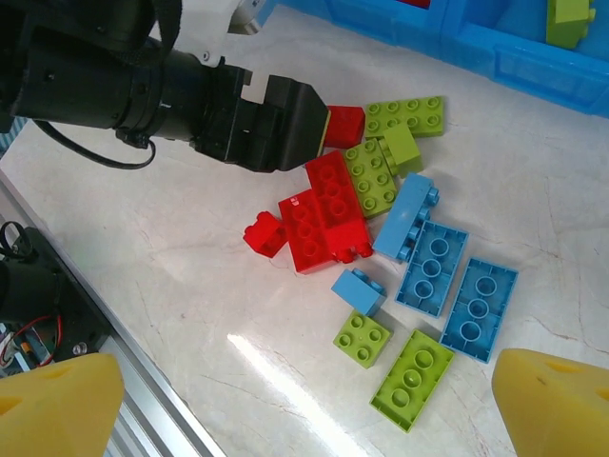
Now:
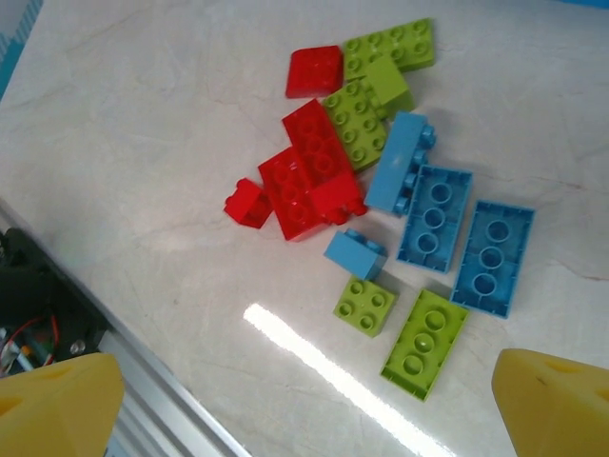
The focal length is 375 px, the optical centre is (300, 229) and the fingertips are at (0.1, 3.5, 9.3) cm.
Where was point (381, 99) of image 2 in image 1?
[396, 159]
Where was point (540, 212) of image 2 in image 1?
[523, 274]
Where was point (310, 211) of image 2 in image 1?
[322, 248]
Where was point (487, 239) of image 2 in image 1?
[476, 292]
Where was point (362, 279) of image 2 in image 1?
[362, 314]
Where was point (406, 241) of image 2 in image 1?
[405, 285]
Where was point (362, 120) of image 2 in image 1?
[376, 174]
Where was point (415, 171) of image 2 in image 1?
[419, 225]
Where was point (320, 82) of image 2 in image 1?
[342, 136]
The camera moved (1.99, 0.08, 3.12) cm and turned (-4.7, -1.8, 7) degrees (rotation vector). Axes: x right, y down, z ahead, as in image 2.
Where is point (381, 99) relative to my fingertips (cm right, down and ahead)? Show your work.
Match in image 1: (396, 159)
Lens distortion: small
Without the rotation = (396, 159) rotated by (4.7, 1.8, -7) degrees = (399, 114)
Disparity in x = 399 - 381 = 18 px
Pixels from centre = 399 - 300 = 99 px
Depth = (focal length × move right - pixels from centre × move ahead) / disparity = (375 × 1.99 - 99 × 3.12) / 18 = (746.25 - 308.88) / 18 = 437.37 / 18 = 24.3 cm
Right of the camera = (x - centre x) × depth / focal length = (381 - 300) × 24.3 / 375 = 5.2 cm
Down from the camera = (y - centre y) × depth / focal length = (99 - 229) × 24.3 / 375 = -8.4 cm
Offset = (right, down, depth) - fingertips = (5.2, -8.4, 24.3) - (0.1, 3.5, 9.3) = (5.1, -11.9, 15.0) cm
Would the fingertips close on that exact spot? no
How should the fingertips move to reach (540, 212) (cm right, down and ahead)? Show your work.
Match in image 1: (523, 274)
Lens distortion: small
Without the rotation = (523, 274) rotated by (4.7, 1.8, -7) degrees = (540, 215)
Disparity in y = 215 - 212 = 3 px, too small to triangulate
Depth ≈ 22.6 cm
Right of the camera ≈ 14.7 cm
Down from the camera ≈ -1.0 cm
Offset = (right, down, depth) - fingertips = (14.7, -1.0, 22.6) - (0.1, 3.5, 9.3) = (14.6, -4.5, 13.3) cm
Would the fingertips close on that exact spot? no
